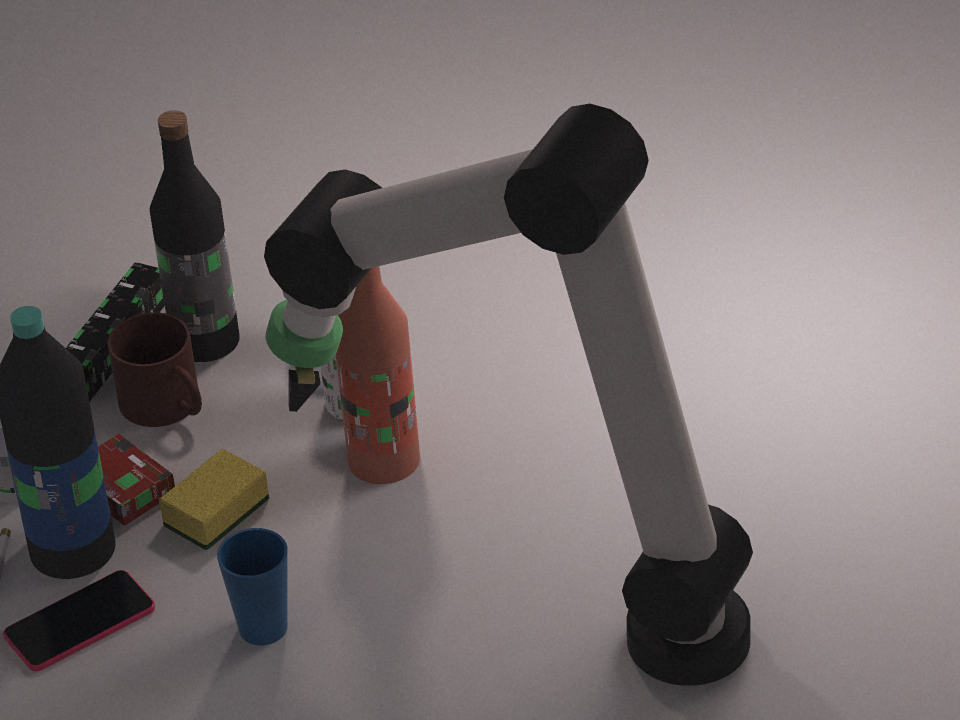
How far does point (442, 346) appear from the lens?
3289 millimetres

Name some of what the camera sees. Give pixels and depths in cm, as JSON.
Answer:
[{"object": "cup", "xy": [256, 583], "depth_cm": 289.5}, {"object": "mug", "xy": [154, 369], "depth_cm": 316.3}]

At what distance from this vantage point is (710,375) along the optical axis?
322.9cm

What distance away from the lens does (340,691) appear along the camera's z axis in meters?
2.91

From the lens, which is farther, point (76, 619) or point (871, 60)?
point (871, 60)

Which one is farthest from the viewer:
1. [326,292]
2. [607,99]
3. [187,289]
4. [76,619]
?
[607,99]

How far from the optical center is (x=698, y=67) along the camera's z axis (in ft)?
11.99

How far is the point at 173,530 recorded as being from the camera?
121.64 inches

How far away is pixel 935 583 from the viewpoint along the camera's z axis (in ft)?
9.77

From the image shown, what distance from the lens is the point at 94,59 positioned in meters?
3.73

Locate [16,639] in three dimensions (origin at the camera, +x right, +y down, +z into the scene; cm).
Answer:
(-45.7, 27.6, 297.8)

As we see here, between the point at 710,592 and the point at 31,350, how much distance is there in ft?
2.25

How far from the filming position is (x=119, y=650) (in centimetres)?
297.0

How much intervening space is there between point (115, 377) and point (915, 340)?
85.8 centimetres

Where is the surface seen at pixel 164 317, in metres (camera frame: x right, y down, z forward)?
(-0.337, -0.045, 3.222)

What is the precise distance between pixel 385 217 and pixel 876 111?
3.312ft

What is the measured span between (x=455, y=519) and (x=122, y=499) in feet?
1.12

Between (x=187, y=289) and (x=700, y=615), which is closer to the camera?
(x=700, y=615)
